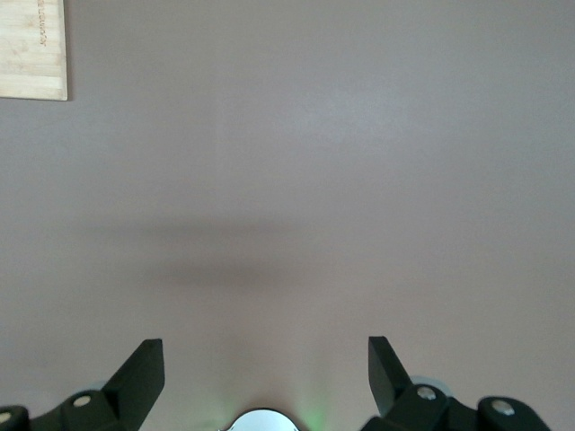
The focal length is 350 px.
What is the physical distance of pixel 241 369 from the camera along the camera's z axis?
2.225 ft

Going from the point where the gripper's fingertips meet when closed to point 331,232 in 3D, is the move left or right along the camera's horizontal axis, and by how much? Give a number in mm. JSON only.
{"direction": "right", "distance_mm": 87}

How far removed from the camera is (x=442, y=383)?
2.210 feet

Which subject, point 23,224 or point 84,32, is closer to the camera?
point 84,32

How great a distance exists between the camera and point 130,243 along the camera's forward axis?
2.098 ft

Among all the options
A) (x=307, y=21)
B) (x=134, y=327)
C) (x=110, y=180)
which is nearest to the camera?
(x=307, y=21)

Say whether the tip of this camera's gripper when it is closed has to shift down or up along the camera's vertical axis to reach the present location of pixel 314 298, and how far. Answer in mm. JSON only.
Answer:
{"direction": "down", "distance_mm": 93}

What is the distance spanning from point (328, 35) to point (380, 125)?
0.17 m

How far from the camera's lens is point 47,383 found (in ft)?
2.27

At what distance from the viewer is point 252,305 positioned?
2.151 feet

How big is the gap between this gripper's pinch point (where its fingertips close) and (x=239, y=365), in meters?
0.57

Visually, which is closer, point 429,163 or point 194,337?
point 429,163

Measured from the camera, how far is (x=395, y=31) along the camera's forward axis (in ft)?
1.87

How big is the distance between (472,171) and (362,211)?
203 mm

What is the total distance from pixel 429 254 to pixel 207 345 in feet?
1.49

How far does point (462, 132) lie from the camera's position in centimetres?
59.5

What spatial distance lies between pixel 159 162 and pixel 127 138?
69 mm

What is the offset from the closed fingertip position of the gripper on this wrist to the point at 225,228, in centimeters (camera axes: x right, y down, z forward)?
(-10.5, -3.9, 46.8)

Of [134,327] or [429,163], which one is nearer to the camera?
[429,163]

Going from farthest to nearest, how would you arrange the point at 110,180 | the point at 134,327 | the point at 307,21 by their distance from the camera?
the point at 134,327 → the point at 110,180 → the point at 307,21

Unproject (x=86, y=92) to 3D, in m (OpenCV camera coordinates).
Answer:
(-0.351, -0.216, 0.595)

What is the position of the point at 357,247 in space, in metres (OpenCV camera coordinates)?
(0.122, 0.055, 0.633)

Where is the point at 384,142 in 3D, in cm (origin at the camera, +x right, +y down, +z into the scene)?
(16.5, -12.9, 60.0)

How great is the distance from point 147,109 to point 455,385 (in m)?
0.77

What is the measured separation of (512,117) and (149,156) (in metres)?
0.63

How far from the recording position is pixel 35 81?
0.59m

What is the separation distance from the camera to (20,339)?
677mm
